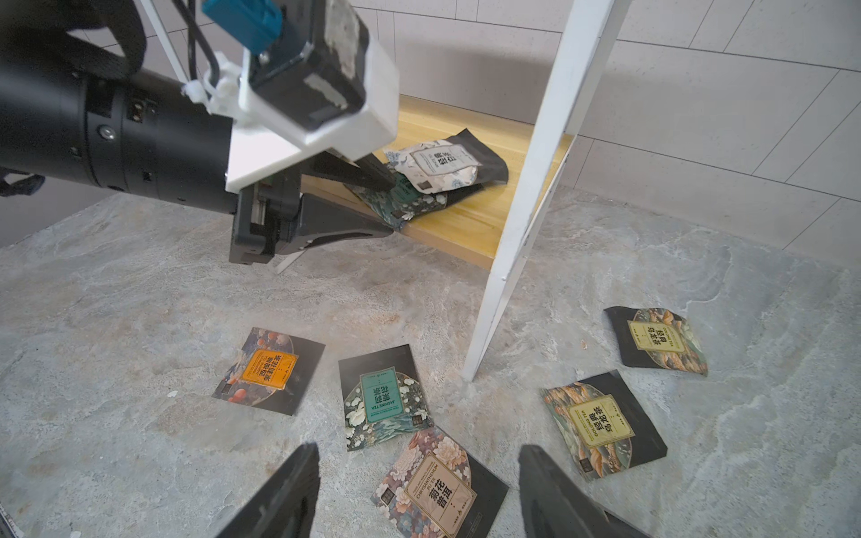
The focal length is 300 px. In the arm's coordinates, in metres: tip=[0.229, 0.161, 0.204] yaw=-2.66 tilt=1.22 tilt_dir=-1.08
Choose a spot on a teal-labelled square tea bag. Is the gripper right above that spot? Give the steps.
Teal-labelled square tea bag: pixel (417, 201)
Where the gripper would land: (423, 537)
Error right in the image ≈ -0.004 m
Error up in the image ≈ 0.175 m
Image right, in the arm's axes = (cos(yaw), sin(yaw)) = (cos(-2.66), sin(-2.66)) = (-0.886, -0.463)
Image up, in the arm's axes = (-sin(yaw), cos(yaw)) = (0.463, -0.886)
Move = error right × image right + error up × image up = -0.004 × (-0.886, -0.463) + 0.175 × (0.463, -0.886) = (0.085, -0.153) m
Goal = tip + move = (0.229, 0.161) + (0.085, -0.153) = (0.314, 0.008) m
Length of the move = √(0.085² + (-0.153)²) = 0.175 m
Lined up (within 0.02 m)? 0.175 ≥ 0.02, so no
